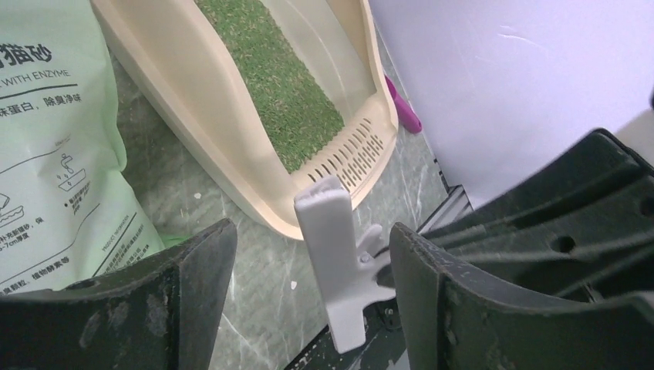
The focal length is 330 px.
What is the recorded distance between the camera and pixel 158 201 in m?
0.333

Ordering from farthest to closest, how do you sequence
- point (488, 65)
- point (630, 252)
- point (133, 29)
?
point (488, 65)
point (133, 29)
point (630, 252)

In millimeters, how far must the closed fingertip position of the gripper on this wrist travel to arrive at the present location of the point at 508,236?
90

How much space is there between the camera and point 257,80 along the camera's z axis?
1.387 feet

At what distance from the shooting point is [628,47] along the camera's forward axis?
487 mm

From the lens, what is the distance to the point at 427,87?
27.72 inches

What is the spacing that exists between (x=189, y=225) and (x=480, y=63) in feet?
1.904

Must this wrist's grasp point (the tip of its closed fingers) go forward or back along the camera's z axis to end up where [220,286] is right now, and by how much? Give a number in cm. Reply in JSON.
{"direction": "back", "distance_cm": 2.4}

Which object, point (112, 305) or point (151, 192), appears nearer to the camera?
point (112, 305)

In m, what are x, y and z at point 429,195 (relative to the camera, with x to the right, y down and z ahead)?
(0.205, 0.017, 0.661)

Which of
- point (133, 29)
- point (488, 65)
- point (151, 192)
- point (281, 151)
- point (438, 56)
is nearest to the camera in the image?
point (133, 29)

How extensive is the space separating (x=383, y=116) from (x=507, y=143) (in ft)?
1.128

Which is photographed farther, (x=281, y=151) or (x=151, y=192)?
(x=281, y=151)

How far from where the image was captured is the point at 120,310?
0.064 metres

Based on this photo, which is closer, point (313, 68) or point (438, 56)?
point (313, 68)

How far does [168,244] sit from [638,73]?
26.57 inches

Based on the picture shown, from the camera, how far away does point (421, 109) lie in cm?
73.4

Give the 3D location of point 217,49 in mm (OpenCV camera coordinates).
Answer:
(-81, -102, 247)

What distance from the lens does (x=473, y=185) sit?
732 millimetres

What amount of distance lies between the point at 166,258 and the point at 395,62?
723mm

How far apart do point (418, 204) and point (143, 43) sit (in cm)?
50.5

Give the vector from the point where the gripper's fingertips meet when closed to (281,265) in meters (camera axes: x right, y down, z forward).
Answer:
(-0.049, 0.079, 0.260)

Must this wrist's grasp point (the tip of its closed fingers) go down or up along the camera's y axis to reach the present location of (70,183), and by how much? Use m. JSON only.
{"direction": "up", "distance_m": 0.019}

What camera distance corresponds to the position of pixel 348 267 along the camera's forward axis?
0.147 m

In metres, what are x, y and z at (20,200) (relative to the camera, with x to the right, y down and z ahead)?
(-0.161, 0.007, 0.173)

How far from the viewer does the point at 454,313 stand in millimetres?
72

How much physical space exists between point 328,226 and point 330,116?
1.322 ft
